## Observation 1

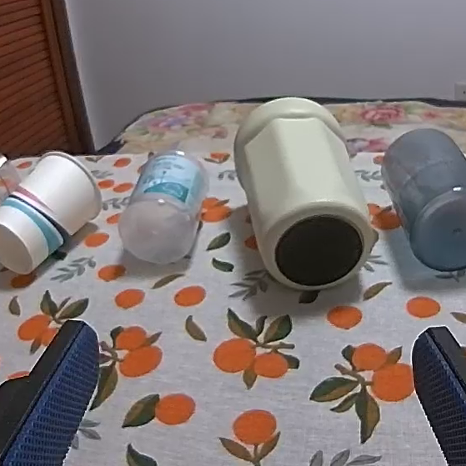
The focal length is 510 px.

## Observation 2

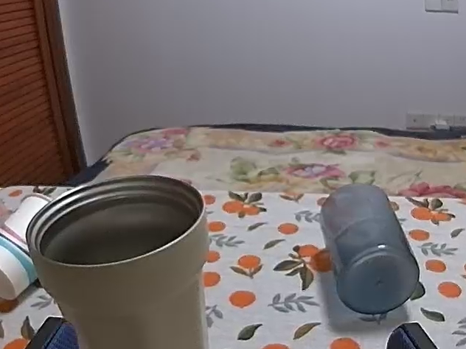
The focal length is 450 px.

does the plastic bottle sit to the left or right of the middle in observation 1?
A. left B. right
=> A
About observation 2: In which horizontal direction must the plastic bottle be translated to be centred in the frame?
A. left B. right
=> A
